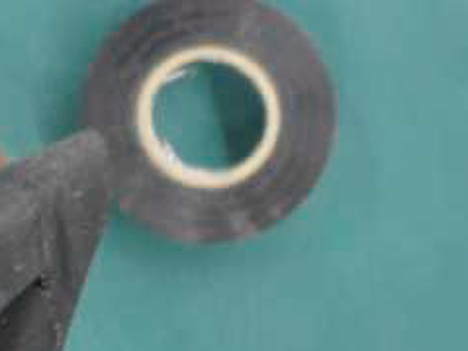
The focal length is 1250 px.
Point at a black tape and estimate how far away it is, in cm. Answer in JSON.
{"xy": [210, 18], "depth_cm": 33.4}
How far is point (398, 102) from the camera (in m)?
0.355
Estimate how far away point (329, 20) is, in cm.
35.3
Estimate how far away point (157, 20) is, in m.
0.333
